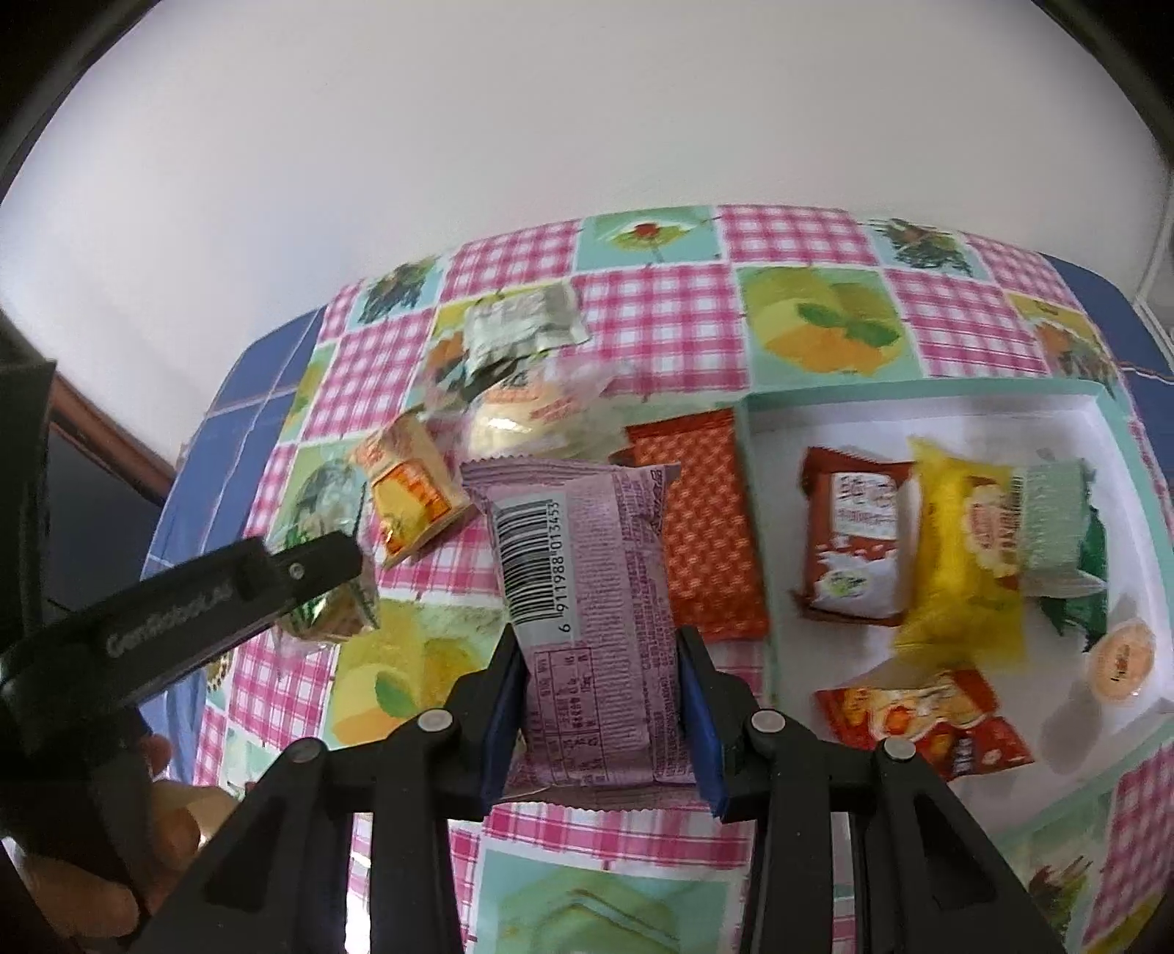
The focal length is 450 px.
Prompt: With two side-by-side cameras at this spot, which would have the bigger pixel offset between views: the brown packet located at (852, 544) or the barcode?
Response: The barcode

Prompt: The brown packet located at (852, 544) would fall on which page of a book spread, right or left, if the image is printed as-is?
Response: Right

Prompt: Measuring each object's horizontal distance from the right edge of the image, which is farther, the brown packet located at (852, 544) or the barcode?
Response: The barcode

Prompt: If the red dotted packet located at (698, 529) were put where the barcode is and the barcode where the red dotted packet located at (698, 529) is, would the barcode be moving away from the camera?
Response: Yes

